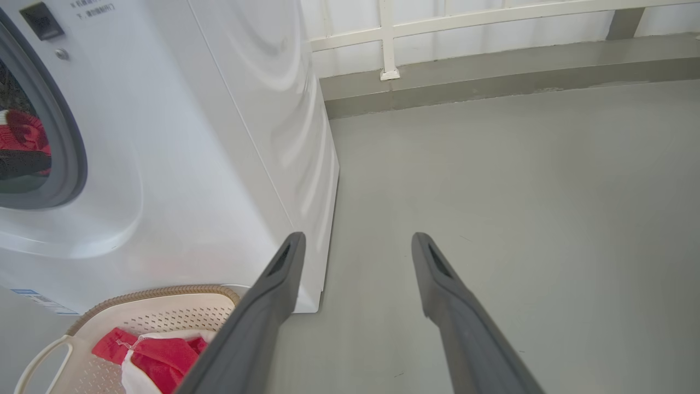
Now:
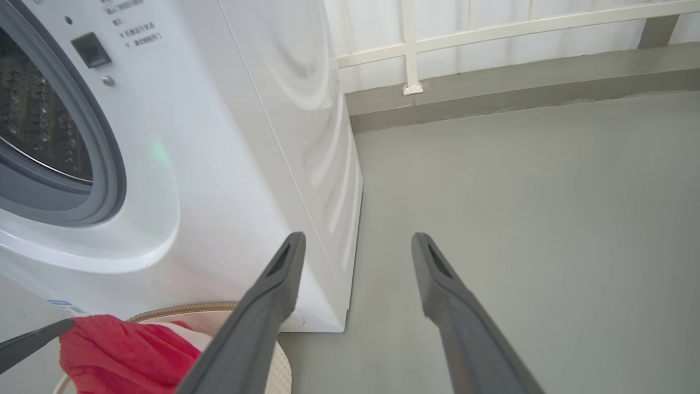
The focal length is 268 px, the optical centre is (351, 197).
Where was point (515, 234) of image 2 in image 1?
[482, 216]
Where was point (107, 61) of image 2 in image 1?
[60, 33]
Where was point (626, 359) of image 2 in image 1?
[579, 330]
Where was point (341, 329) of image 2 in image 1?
[315, 310]
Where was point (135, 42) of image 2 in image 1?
[88, 13]
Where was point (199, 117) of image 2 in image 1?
[157, 93]
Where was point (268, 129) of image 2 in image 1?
[233, 107]
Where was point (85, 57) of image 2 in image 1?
[36, 28]
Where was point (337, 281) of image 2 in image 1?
[310, 263]
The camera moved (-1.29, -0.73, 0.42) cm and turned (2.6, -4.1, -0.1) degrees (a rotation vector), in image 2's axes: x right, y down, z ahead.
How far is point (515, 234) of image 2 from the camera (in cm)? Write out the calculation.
Same point in image 1: (482, 216)
Lens distortion: small
With the camera's turn undone = (482, 216) rotated by (-2.6, 4.1, 0.1) degrees = (507, 230)
Disparity in x = 507 - 515 = -8 px, too small to triangulate
Estimated depth ≈ 52.5 cm
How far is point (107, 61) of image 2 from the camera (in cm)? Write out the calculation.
Same point in image 1: (60, 33)
Lens distortion: too large to triangulate
Estimated depth ≈ 19.7 cm
